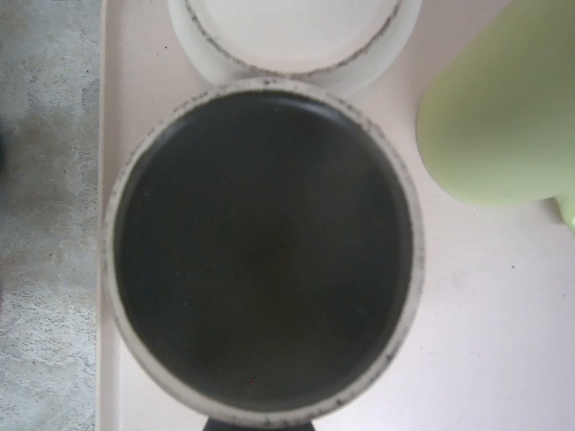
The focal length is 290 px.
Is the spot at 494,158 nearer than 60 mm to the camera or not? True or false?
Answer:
False
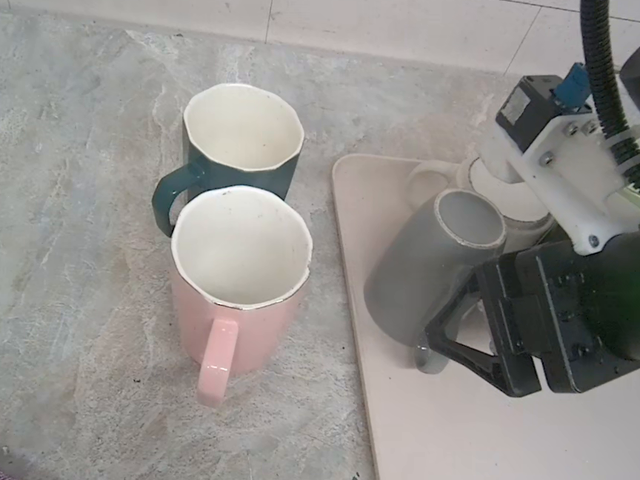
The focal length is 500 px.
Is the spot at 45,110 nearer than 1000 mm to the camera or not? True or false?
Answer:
True
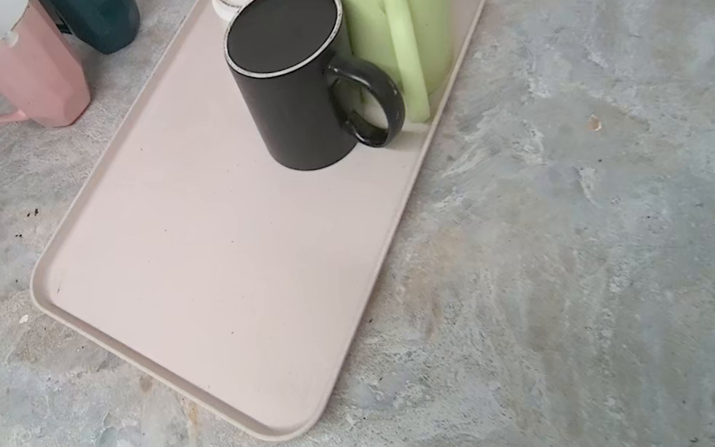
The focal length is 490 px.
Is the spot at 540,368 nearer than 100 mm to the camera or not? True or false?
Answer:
False
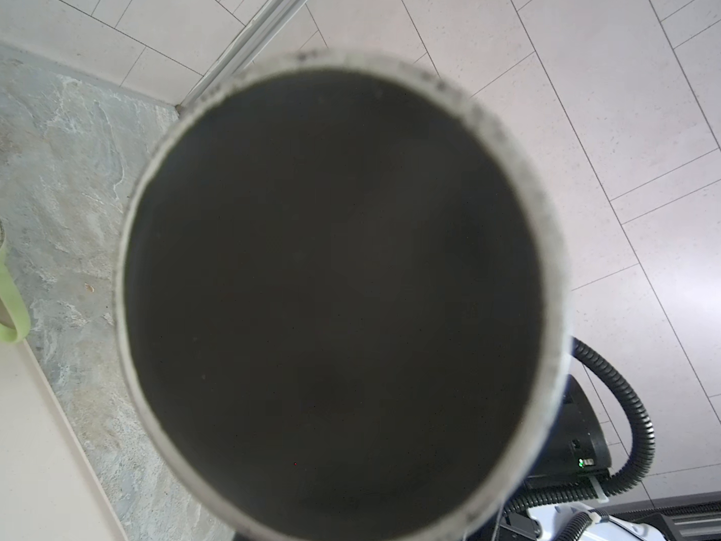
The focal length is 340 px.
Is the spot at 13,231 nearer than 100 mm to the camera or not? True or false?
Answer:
False
